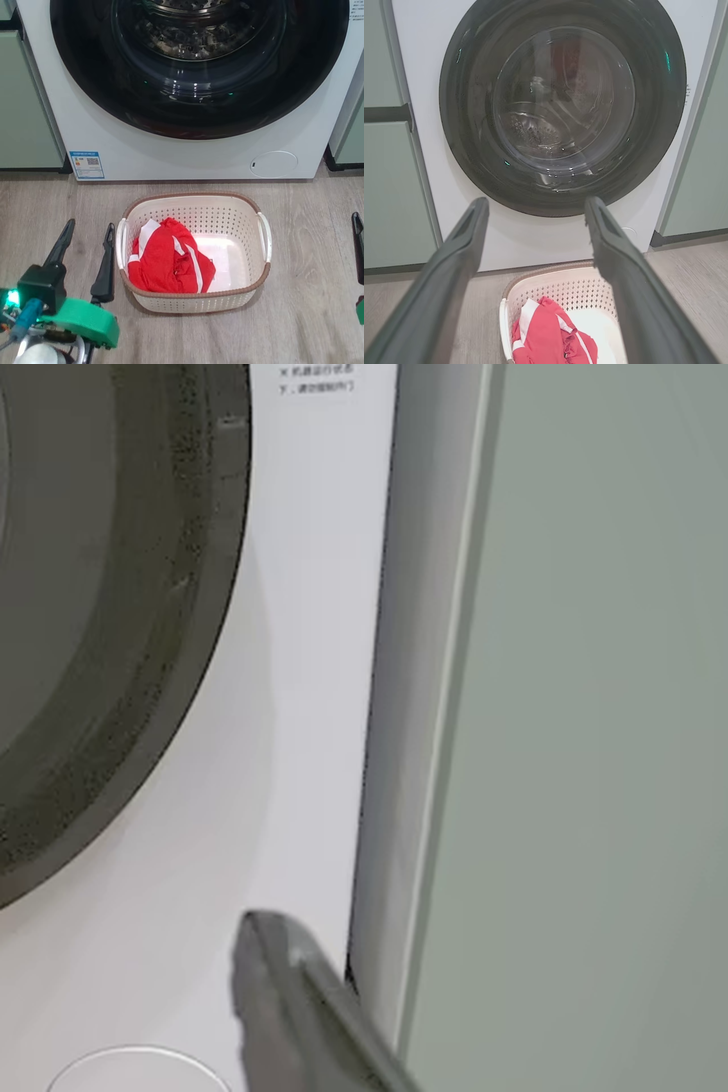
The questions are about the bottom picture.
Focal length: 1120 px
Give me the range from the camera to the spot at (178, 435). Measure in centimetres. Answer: About 41.9 centimetres.
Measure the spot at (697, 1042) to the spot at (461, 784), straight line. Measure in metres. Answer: Approximately 0.220 metres.
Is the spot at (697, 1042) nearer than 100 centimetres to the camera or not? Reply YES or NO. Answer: YES
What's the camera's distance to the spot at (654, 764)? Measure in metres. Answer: I'd estimate 0.582 metres.
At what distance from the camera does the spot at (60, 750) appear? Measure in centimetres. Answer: Roughly 47.3 centimetres from the viewpoint.
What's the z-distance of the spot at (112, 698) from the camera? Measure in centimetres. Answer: About 46.4 centimetres.
